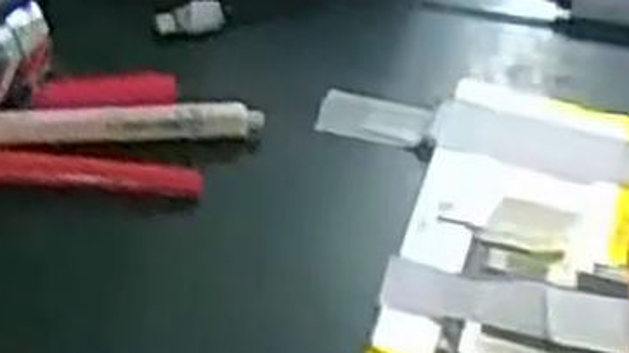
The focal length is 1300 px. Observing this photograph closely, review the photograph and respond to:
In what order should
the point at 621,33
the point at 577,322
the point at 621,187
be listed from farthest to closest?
the point at 621,33, the point at 621,187, the point at 577,322

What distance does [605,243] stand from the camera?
392 millimetres

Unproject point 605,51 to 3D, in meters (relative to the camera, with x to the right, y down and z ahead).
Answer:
(0.103, -0.045, 0.468)

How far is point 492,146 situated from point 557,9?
0.080 meters

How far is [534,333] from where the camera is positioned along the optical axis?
14.21 inches

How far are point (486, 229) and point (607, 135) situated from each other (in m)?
0.060

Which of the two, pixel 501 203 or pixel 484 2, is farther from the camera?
pixel 484 2

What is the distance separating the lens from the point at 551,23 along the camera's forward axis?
1.568ft

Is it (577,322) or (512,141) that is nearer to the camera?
(577,322)

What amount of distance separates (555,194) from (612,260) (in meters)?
0.030

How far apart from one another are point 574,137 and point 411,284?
0.085m

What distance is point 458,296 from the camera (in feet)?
1.216

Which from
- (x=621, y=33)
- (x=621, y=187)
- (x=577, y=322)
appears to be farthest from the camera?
(x=621, y=33)

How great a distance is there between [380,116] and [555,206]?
0.221 ft

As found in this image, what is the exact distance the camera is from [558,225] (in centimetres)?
39.6

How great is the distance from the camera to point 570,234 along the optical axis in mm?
393

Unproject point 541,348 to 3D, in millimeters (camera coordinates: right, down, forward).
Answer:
(62, 47, 357)

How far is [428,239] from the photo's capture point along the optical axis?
15.35 inches

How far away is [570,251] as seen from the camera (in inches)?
15.22

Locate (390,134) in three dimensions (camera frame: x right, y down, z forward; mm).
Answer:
(25, -14, 426)

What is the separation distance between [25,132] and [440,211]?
0.132 metres

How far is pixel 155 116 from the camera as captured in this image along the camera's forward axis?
41.3 centimetres

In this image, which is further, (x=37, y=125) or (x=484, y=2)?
(x=484, y=2)
